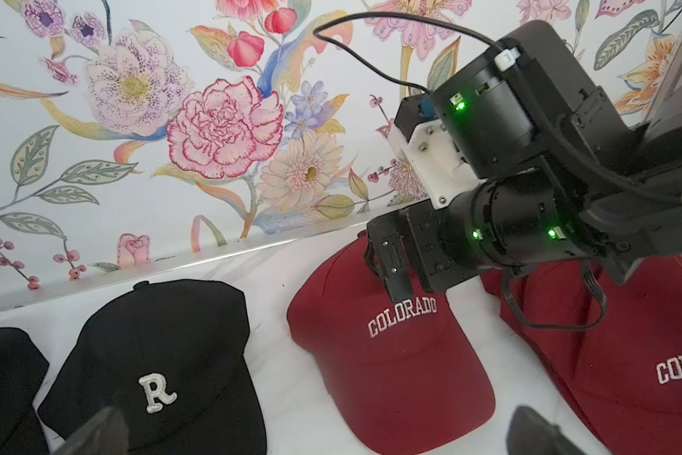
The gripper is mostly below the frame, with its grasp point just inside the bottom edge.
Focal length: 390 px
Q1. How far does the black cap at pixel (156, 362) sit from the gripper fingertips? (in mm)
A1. 302 millimetres from the fingertips.

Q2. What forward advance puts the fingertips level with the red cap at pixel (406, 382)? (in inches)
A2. Looks like 7.8 inches.

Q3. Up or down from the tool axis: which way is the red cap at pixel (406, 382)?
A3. In the gripper's own frame, pointing straight at the red cap at pixel (406, 382) requires the gripper to move down.

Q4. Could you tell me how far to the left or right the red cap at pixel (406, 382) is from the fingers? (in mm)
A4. Estimate: 84 millimetres to the right.

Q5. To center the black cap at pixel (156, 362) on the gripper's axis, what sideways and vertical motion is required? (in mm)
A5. The gripper should go 145 millimetres to the left and 183 millimetres down.

